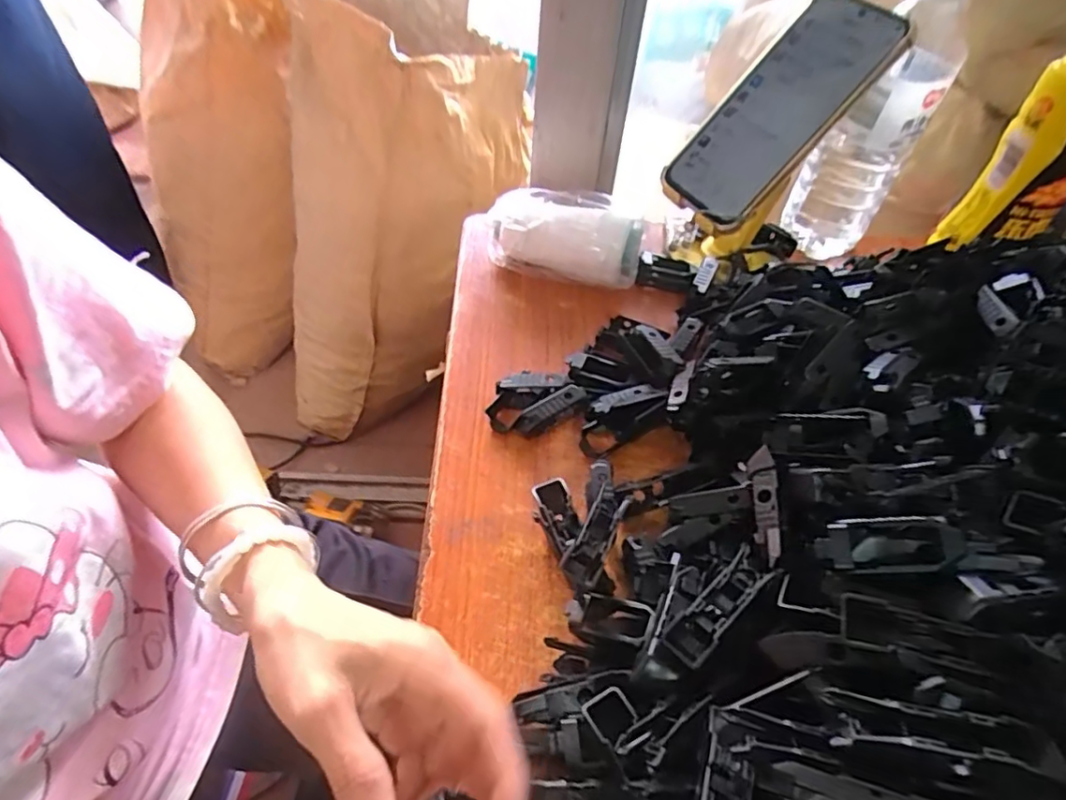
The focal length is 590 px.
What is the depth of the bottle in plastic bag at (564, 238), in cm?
46.9
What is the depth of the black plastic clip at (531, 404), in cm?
38.6
